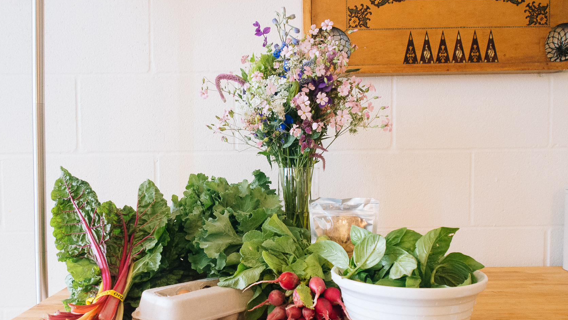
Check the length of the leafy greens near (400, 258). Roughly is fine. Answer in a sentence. I'd put the leafy greens near (400, 258) at 26cm.
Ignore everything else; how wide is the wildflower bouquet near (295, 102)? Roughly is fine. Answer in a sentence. It's about 36cm across.
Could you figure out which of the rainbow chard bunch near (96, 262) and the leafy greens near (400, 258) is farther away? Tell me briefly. Looks like the rainbow chard bunch.
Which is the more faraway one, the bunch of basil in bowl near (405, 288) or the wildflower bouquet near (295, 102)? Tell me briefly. the wildflower bouquet
